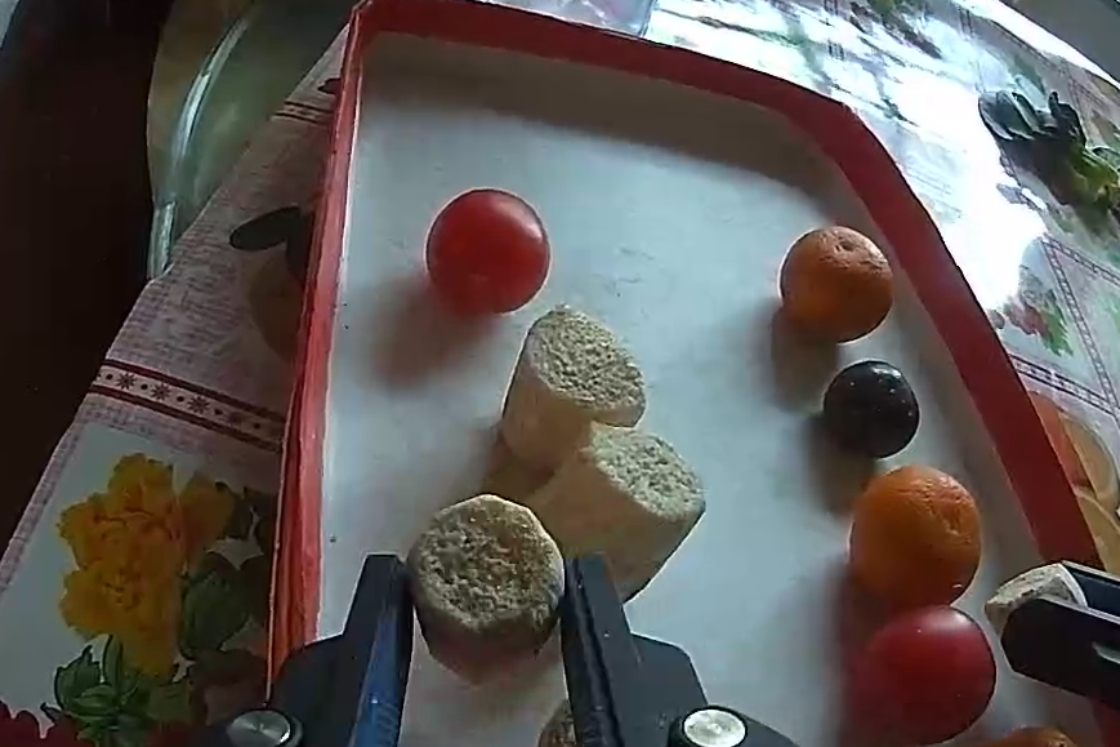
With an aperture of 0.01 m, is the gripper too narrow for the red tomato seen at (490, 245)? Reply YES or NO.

YES

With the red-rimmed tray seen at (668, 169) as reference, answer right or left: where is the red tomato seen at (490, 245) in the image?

left

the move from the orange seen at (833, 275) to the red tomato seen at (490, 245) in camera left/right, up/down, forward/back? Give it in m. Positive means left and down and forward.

0.102, -0.002, -0.026

